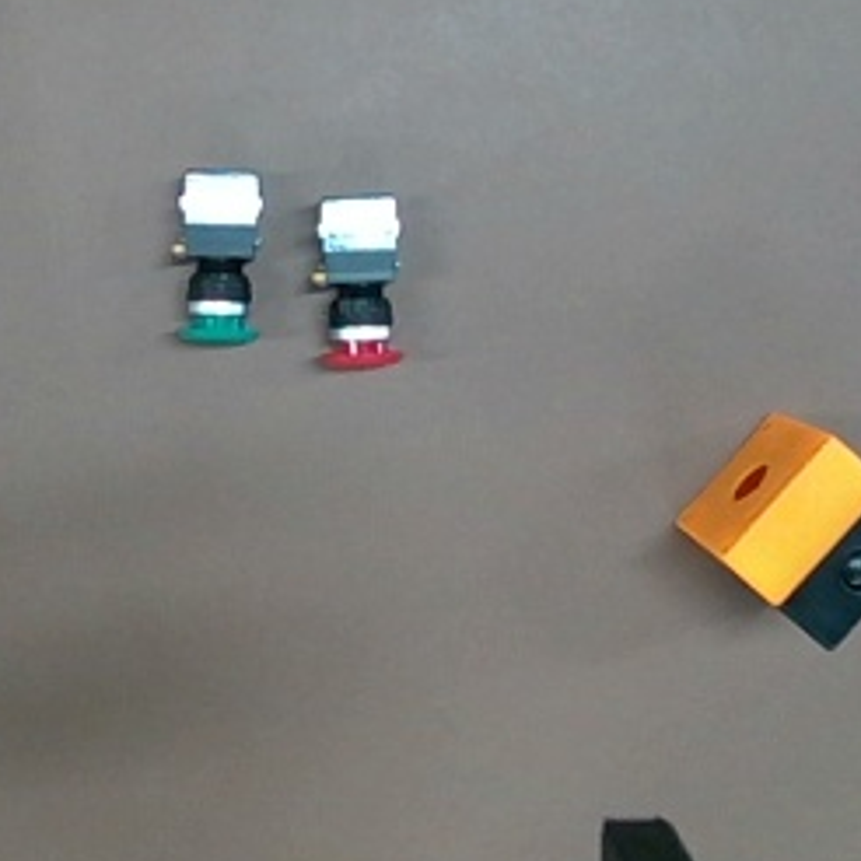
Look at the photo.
> How wide is the orange block where the fingers would close on it? Report lengths in m.
Roughly 0.071 m.
> Say the depth of the orange block. Report lengths in m.
Depth: 0.577 m.
